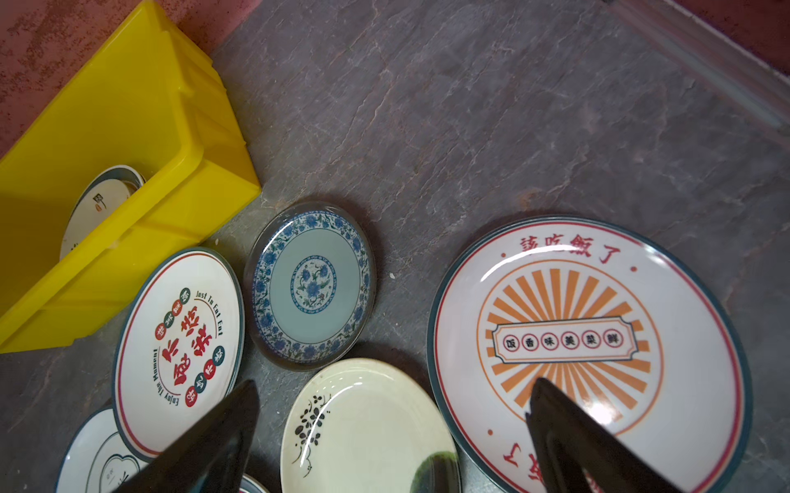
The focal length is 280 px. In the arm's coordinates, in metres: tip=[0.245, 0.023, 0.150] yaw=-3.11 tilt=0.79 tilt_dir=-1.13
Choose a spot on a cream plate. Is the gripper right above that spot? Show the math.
Cream plate: pixel (366, 437)
Going straight down, the gripper lands at: (452, 350)
Gap right in the picture ≈ -0.076 m
Gap up in the picture ≈ -0.068 m
Picture right, in the arm's axes = (cos(yaw), sin(yaw)) = (cos(-3.11), sin(-3.11)) = (-1.000, -0.032)
Picture up, in the arm's axes = (-sin(yaw), cos(yaw)) = (0.032, -1.000)
Move = gap right · picture right + gap up · picture up = -0.076 · (-1.000, -0.032) + (-0.068) · (0.032, -1.000) = (0.074, 0.070) m
Target = tip + move = (0.245, 0.023) + (0.074, 0.070) = (0.319, 0.093) m
Distance to move = √(0.074² + 0.070²) = 0.102 m
Lined up (within 0.02 m)? 0.102 ≥ 0.02, so no
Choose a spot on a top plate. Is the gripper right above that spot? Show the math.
Top plate: pixel (308, 271)
Going straight down, the gripper lands at: (452, 350)
Gap right in the picture ≈ -0.139 m
Gap up in the picture ≈ 0.066 m
Picture right, in the arm's axes = (cos(yaw), sin(yaw)) = (cos(-3.11), sin(-3.11)) = (-1.000, -0.032)
Picture up, in the arm's axes = (-sin(yaw), cos(yaw)) = (0.032, -1.000)
Move = gap right · picture right + gap up · picture up = -0.139 · (-1.000, -0.032) + 0.066 · (0.032, -1.000) = (0.141, -0.062) m
Target = tip + move = (0.245, 0.023) + (0.141, -0.062) = (0.386, -0.039) m
Distance to move = √(0.141² + (-0.062)²) = 0.154 m
Lined up (within 0.02 m)? 0.154 ≥ 0.02, so no
